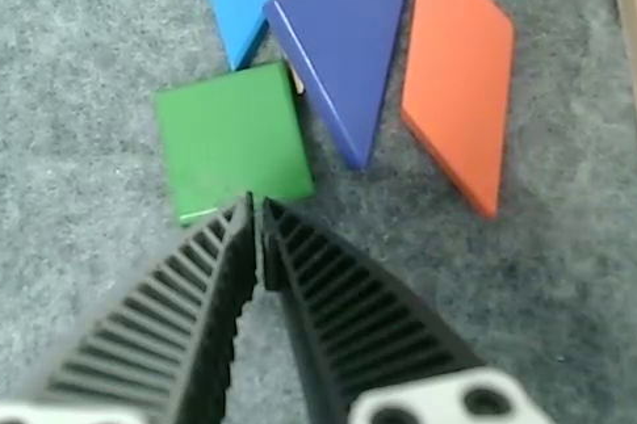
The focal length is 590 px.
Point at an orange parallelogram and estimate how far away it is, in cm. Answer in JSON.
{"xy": [460, 70], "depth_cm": 14.4}
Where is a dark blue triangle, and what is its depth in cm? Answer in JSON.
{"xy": [350, 40], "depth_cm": 14.4}
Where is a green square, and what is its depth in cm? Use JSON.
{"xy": [231, 137], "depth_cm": 14.1}
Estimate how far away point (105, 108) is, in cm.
16.3
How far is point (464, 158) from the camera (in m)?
0.140
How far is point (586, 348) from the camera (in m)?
0.138
